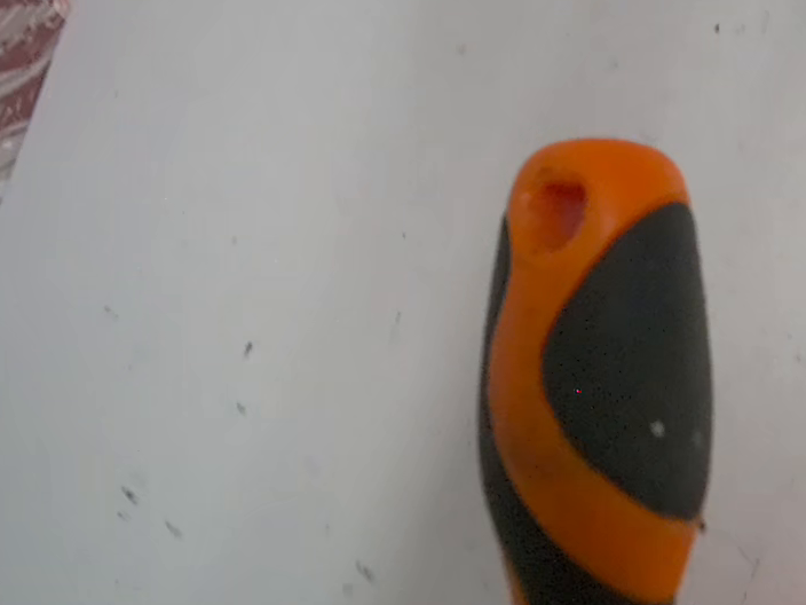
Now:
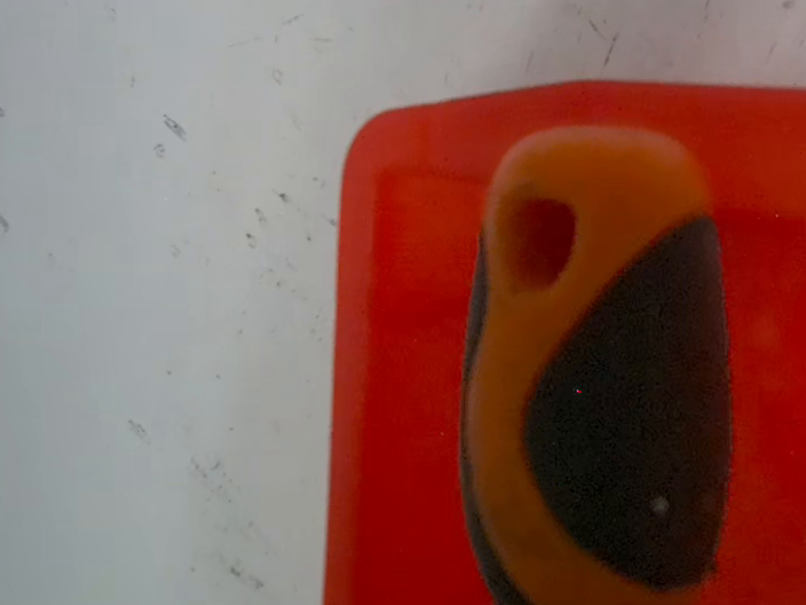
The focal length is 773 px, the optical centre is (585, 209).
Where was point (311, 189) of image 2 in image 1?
out of view
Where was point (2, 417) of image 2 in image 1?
out of view
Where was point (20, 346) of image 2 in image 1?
out of view
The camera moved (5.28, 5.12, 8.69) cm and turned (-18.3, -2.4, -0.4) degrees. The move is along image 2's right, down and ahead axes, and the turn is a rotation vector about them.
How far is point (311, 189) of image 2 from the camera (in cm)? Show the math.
Match in image 1: out of view, so can't triangulate
Depth: about 19.9 cm
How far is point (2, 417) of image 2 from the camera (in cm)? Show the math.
Match in image 1: out of view, so can't triangulate
Depth: about 31.2 cm
